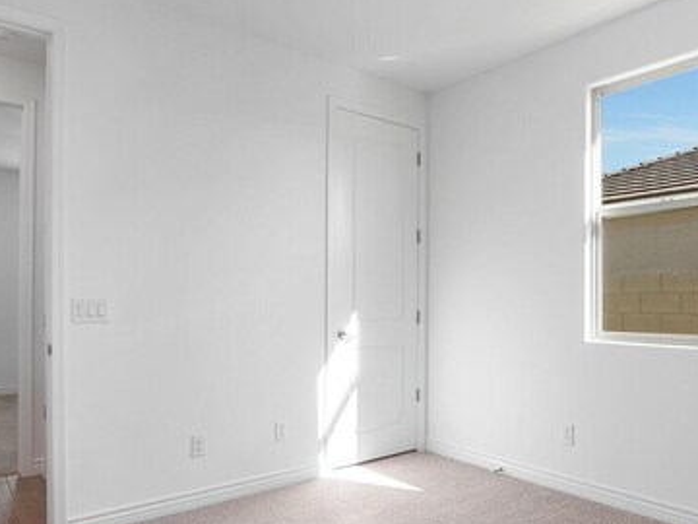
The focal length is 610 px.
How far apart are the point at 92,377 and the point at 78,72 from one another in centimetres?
145

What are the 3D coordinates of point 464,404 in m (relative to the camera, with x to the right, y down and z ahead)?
(0.81, 0.99, 4.14)

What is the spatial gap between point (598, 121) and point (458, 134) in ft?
3.42

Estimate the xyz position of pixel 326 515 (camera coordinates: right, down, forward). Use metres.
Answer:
(-0.11, 1.33, 3.14)

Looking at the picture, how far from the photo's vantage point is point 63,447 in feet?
9.56

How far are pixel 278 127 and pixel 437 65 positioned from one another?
112 centimetres

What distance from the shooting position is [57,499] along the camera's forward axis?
2882mm

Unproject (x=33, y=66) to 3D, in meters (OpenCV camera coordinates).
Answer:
(-1.93, -1.19, 4.06)

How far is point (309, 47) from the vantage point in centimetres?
381

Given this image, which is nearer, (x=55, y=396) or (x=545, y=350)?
(x=55, y=396)

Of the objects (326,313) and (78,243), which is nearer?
(78,243)

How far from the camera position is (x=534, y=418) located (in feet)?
11.9

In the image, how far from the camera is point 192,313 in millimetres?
3354

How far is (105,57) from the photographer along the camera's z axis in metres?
3.17

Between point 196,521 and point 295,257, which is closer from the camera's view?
point 196,521

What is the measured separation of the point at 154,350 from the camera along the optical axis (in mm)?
3209

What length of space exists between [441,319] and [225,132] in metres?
1.94

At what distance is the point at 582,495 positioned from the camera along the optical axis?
10.9 feet

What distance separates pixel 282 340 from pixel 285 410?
424 mm

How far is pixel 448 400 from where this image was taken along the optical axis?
4272 mm

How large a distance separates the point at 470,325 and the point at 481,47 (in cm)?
175
